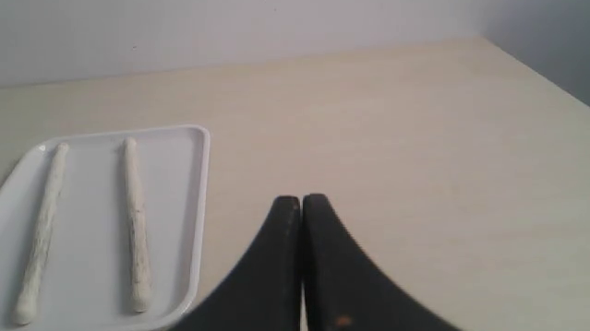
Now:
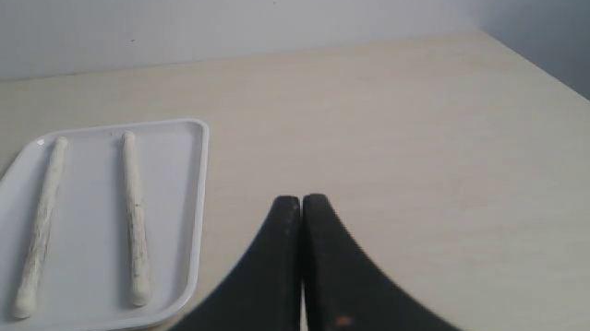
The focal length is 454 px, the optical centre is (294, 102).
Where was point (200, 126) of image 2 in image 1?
[201, 132]
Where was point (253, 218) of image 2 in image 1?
[254, 224]
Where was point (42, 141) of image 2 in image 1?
[43, 147]
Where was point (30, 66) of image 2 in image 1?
[32, 73]
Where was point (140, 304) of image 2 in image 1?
[141, 310]
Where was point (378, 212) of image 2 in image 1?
[379, 218]
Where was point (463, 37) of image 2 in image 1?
[463, 43]
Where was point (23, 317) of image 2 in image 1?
[24, 323]
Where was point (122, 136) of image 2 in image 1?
[123, 142]
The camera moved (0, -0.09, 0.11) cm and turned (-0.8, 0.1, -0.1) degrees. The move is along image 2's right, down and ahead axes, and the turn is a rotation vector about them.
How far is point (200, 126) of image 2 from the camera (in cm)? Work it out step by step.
Same point in image 1: (201, 132)
Lens distortion: small
Without the rotation = (201, 132) rotated by (0.8, -0.1, 0.1) degrees = (200, 125)
Parallax in y = 125 − 126 = -1 px, too small to triangulate
Depth ≈ 51.4 cm
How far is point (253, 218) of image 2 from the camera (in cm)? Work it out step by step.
Same point in image 1: (254, 224)
Lens distortion: small
Without the rotation = (254, 224) rotated by (0.8, -0.1, 0.1) degrees = (253, 217)
Parallax in y = 217 − 218 = -1 px, too small to triangulate
Depth ≈ 38.7 cm
